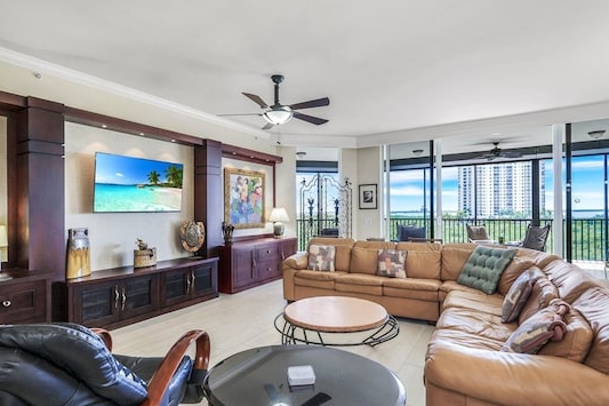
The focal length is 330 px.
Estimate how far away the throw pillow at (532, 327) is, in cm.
172.2
